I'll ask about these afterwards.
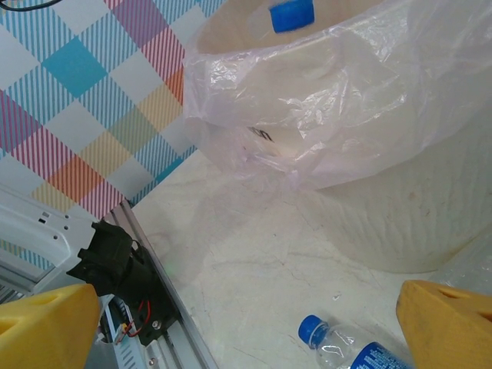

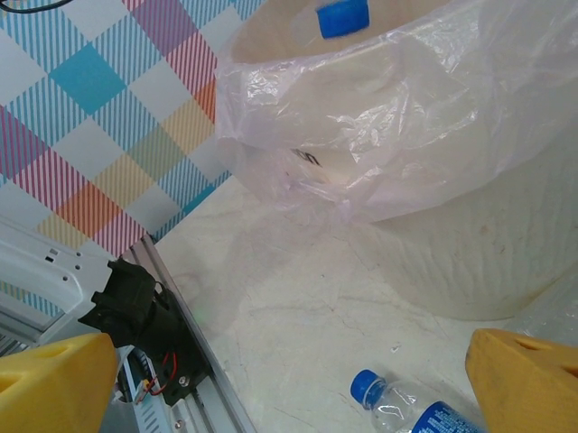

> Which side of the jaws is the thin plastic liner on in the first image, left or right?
Right
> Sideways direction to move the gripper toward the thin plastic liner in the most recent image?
Right
